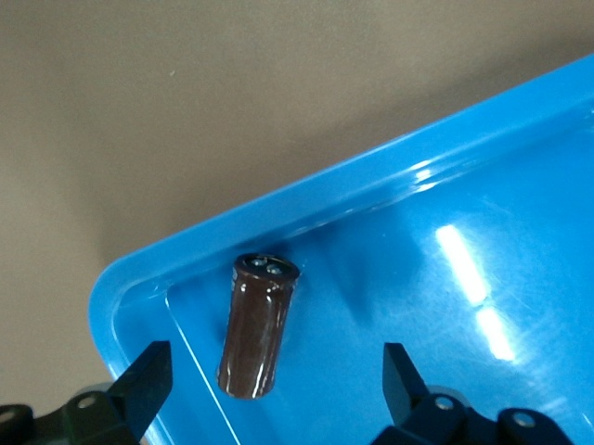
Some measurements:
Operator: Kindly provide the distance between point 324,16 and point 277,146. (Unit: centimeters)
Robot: They're about 5.7 centimeters apart.
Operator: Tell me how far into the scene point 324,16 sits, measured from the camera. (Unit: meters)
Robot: Depth: 0.149 meters.
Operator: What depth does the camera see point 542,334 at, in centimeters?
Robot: 16.0 centimeters or so.
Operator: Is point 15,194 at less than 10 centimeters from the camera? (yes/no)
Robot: No
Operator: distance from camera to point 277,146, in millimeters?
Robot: Somewhere near 164 millimeters.
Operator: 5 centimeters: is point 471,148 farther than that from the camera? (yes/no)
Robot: Yes
